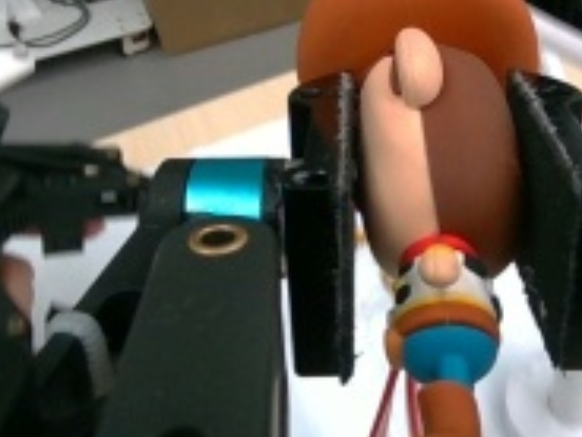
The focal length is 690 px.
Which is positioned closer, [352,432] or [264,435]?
[264,435]

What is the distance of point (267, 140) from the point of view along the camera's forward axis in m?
0.494

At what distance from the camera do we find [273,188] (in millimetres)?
90

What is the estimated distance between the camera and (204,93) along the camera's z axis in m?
1.759

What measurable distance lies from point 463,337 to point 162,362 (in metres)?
0.038

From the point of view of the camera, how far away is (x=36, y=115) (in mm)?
1819

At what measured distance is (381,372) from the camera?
1.113 ft

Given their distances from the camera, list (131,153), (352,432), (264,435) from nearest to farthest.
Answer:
(264,435)
(352,432)
(131,153)

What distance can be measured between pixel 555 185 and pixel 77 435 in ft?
0.204

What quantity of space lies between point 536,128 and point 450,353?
0.035 metres

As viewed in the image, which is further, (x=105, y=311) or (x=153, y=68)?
(x=153, y=68)

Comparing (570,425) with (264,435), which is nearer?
(264,435)

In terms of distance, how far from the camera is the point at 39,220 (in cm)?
30.9

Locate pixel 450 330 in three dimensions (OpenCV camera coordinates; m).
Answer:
(0.019, 0.013, 0.082)

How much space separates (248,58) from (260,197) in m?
1.828

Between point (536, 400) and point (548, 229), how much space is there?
0.234 m

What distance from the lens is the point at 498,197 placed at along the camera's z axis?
95 millimetres

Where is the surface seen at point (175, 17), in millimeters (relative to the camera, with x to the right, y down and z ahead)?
(-300, -534, 1838)

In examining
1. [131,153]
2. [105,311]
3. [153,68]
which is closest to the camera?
[105,311]

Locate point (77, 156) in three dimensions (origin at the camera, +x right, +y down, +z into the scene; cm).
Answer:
(-9.4, -2.8, 32.1)

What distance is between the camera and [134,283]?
8.4 cm

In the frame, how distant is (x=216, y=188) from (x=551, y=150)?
4.4cm

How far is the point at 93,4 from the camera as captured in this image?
6.591ft
